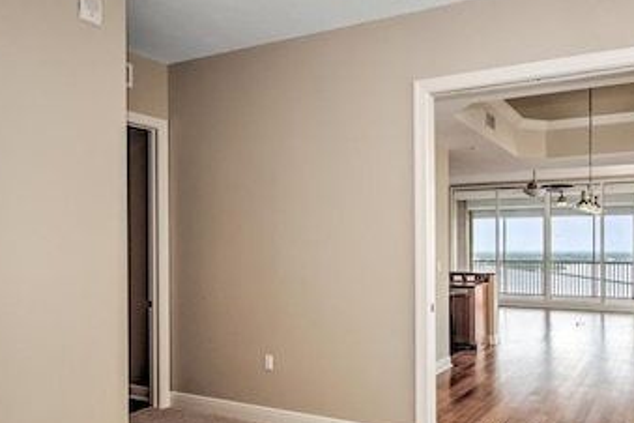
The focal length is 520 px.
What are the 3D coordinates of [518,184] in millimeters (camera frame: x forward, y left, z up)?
(9431, -3863, 523)

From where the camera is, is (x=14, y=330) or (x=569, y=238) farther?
(x=569, y=238)

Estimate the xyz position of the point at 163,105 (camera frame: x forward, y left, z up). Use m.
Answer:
(4.48, 1.13, 0.81)

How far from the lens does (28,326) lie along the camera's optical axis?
9.15ft

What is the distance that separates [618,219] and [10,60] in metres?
9.69

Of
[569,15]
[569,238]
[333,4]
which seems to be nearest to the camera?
[569,15]

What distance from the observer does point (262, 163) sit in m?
3.87

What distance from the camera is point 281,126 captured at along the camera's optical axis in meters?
3.79

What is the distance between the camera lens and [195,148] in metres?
4.28

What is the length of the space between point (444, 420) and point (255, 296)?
162 centimetres

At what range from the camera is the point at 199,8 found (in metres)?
3.46

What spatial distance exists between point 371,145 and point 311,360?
1483mm

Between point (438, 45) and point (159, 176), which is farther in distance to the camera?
point (159, 176)

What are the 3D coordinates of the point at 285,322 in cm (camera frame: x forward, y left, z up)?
(368, 19, -78)

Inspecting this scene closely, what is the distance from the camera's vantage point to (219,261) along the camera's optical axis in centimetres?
407

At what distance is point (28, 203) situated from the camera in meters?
2.83

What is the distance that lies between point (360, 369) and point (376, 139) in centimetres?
147

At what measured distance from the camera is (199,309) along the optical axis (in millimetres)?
4183

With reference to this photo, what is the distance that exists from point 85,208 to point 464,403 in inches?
116

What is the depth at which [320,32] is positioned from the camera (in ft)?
11.9

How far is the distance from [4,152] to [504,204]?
30.9ft

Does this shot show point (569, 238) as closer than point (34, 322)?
No

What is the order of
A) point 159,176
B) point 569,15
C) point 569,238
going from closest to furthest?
point 569,15, point 159,176, point 569,238
